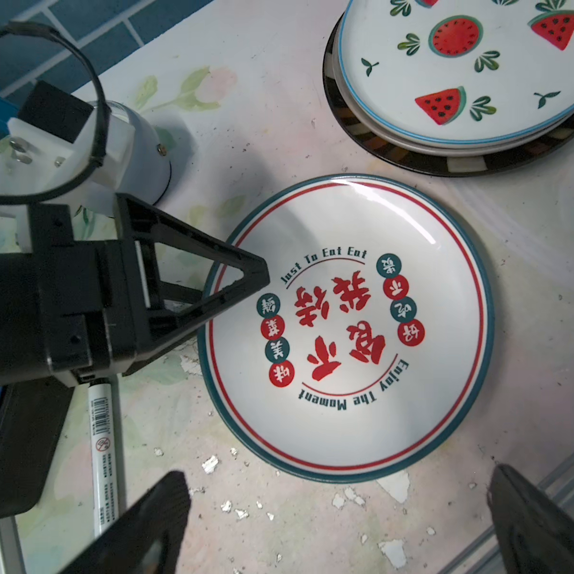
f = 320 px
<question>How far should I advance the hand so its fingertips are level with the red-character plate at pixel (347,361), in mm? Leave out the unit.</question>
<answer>119</answer>
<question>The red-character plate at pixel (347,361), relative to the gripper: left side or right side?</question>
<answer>right</answer>
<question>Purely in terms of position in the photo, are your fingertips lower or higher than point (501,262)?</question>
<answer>lower</answer>
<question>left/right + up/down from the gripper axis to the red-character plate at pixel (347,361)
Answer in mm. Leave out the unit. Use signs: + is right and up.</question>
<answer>[11, -48]</answer>
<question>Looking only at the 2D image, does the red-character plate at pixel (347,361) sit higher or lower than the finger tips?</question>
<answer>higher</answer>
